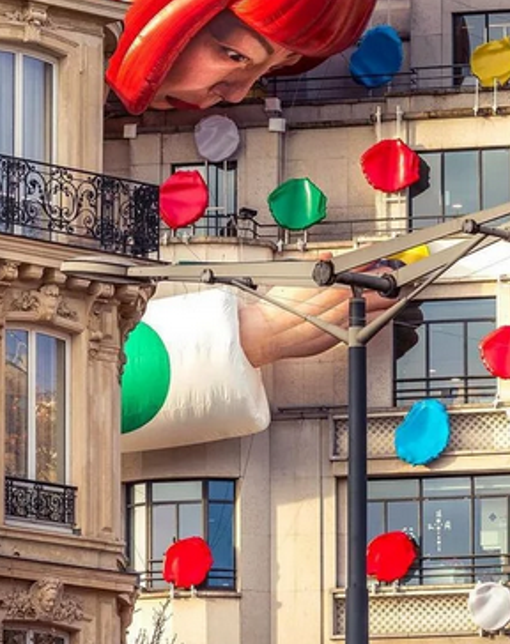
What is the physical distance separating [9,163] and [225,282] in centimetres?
1552

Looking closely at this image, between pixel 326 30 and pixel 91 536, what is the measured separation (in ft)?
92.9

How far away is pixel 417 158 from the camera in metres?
79.5

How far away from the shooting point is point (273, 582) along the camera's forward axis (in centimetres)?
7831

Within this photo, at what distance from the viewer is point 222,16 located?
75.7 metres

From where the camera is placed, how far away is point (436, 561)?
78083 millimetres

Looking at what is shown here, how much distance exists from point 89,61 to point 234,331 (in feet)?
83.2

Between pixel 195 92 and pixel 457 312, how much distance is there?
22.7ft

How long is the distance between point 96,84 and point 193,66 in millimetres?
26307

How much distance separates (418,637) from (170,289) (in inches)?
327

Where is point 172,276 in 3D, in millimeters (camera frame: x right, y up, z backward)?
(-736, 404, -35452)

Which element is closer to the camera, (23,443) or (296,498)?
(23,443)

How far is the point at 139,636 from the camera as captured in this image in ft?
246

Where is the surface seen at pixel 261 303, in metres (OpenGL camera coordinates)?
(0.12, 0.35, -75.48)

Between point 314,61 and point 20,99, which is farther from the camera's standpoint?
point 314,61

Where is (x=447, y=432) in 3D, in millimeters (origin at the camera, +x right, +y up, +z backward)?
(3760, -2164, -77675)

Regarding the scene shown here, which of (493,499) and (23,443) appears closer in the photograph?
(23,443)

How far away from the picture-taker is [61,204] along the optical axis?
4953 centimetres

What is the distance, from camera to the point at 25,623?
4819 centimetres

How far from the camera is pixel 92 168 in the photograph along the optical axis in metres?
50.3

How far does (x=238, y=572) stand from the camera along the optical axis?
77.9m
